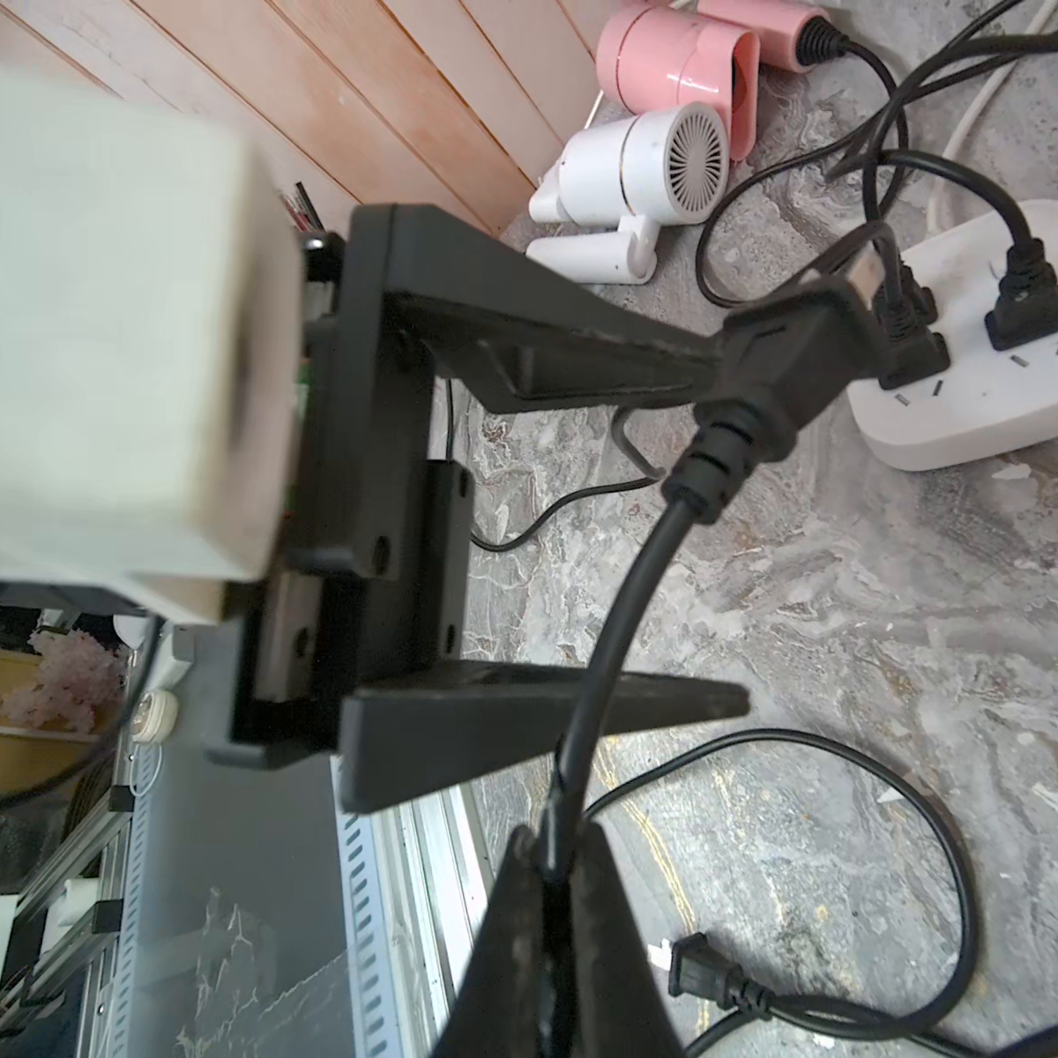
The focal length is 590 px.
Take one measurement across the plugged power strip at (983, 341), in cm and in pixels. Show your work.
Real size ≈ 9.9 cm
Edges: (947, 231), (1019, 447)
Size in pixels = √((1019 - 947)² + (447 - 231)²) = 228 px
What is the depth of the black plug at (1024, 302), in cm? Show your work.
Real size ≈ 3.5 cm
Edges: (1007, 253), (1037, 337)
Size in pixels = √((1037 - 1007)² + (337 - 253)²) = 89 px
Depth = focal length · real size / size in pixels = 590 · 3.5 / 89 = 23.2 cm
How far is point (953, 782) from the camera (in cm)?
22.7
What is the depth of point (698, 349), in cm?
13.7
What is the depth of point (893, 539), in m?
0.27
